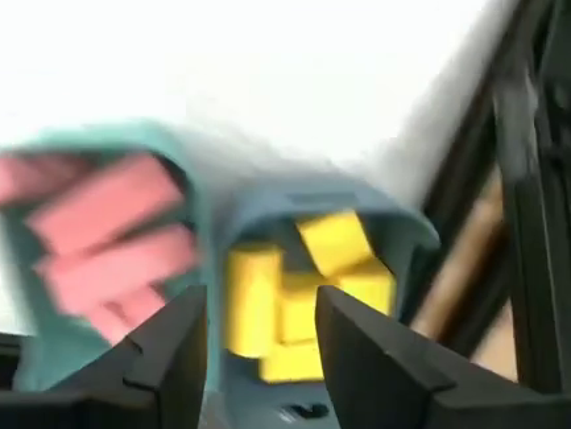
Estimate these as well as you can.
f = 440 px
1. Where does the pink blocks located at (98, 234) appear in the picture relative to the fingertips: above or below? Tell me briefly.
In the picture, the pink blocks located at (98, 234) is above the fingertips.
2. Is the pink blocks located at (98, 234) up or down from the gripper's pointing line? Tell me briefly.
You'd move down.
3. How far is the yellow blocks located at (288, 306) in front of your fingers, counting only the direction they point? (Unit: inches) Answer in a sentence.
Measured along the approach axis, the fingertips are short of the yellow blocks located at (288, 306) by 3.9 inches.
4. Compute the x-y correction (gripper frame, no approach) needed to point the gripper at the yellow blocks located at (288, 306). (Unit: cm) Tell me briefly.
Move 2.0 centimeters to the right and 6.0 centimeters down.
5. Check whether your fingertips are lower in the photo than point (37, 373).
No.
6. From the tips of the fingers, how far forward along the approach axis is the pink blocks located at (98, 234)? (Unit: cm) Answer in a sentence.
The axial distance from the jaws to the pink blocks located at (98, 234) is 11.0 centimeters.
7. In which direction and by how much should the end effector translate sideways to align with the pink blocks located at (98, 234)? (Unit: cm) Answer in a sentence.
The left-right offset of the pink blocks located at (98, 234) with respect to the end effector is 7.7 centimeters to the left.
